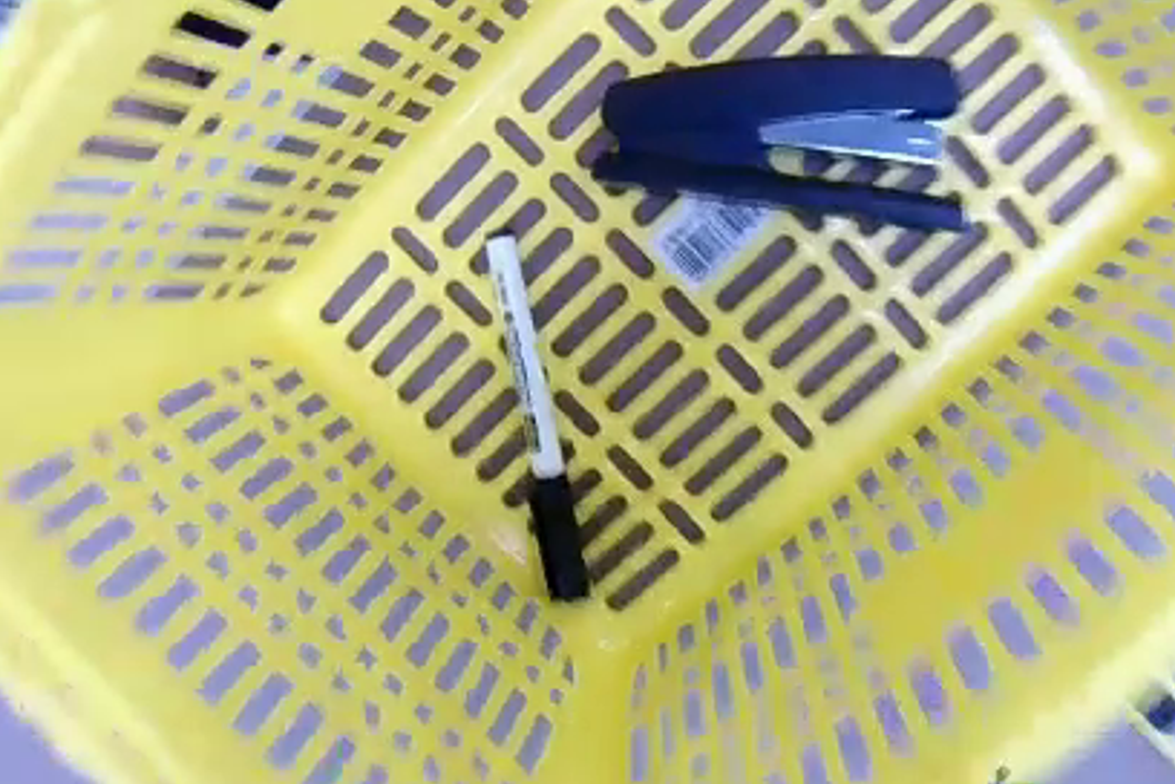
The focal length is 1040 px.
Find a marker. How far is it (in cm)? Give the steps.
Position in the image: (551, 497)
Opposite edges: (497, 234), (570, 599)
Size in the image = √((570 − 497)² + (599 − 234)²) = 372 px
True size ≈ 13.3 cm
Distance = focal length × true size / size in the image = 1040 × 13.3 / 372 = 37.2 cm
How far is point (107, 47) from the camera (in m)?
0.18
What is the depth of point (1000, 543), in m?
0.26
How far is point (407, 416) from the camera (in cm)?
37.7
